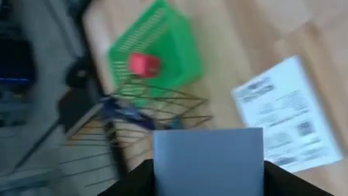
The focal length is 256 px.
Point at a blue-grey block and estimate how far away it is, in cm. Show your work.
Location: (208, 187)
Edges: (155, 193), (263, 189)
Size in the image = √((263 − 155)² + (193 − 189)²) = 108 px
Physical size ≈ 3.9 cm
Depth = focal length × physical size / size in the image = 256 × 3.9 / 108 = 9.2 cm
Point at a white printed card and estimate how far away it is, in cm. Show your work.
Location: (289, 126)
Edges: (264, 72), (307, 168)
Size in the image = √((307 − 264)² + (168 − 72)²) = 105 px
Physical size ≈ 11.7 cm
Depth = focal length × physical size / size in the image = 256 × 11.7 / 105 = 28.5 cm
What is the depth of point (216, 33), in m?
0.350
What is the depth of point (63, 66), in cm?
255.6
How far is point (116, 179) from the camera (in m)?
0.520
